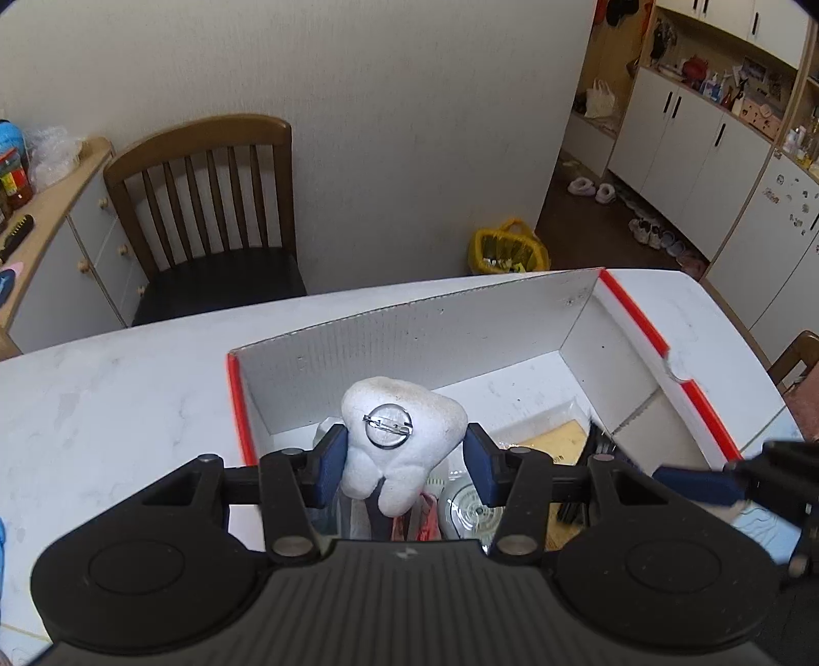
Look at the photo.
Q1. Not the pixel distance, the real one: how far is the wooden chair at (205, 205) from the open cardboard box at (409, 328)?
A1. 83.5 cm

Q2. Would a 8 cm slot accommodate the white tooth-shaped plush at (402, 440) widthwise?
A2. yep

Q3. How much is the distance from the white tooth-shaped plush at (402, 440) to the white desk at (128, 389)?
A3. 30.0 cm

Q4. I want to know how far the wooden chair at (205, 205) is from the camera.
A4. 82.2 cm

